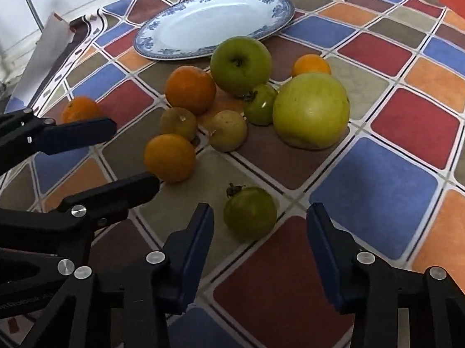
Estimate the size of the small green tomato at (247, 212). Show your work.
True span: about 2.9 cm
Endpoints: (223, 210), (277, 216)
Span in the image = sqrt((277 - 223)^2 + (216 - 210)^2) = 54 px
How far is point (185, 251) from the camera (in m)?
0.079
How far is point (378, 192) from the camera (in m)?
0.147
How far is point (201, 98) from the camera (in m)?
0.187
